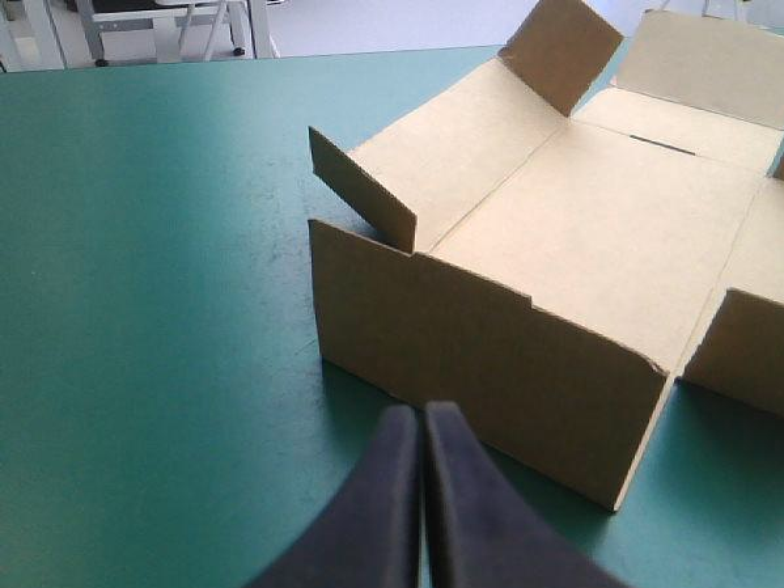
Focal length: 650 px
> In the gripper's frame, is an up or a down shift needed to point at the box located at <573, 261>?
down
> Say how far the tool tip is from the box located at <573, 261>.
approx. 341 mm
